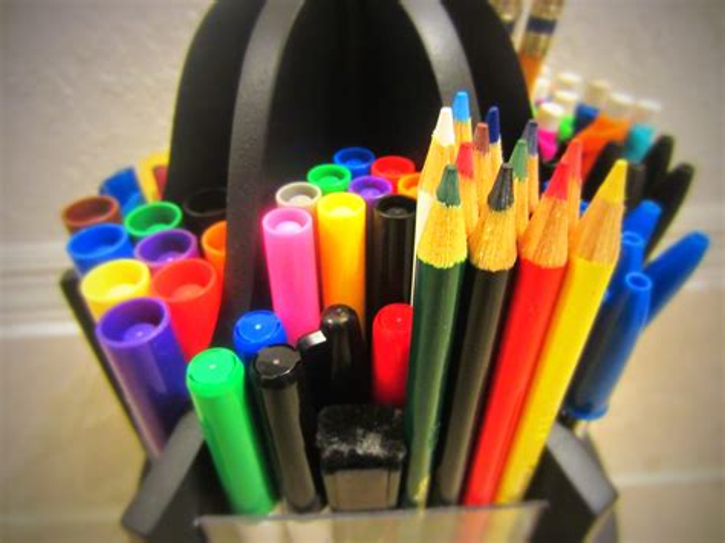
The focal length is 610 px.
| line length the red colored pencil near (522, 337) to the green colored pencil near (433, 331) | 2.0 cm |
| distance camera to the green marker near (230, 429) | 13.3 cm |
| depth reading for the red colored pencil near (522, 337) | 12.6 cm |
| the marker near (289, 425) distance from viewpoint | 13.1 cm |
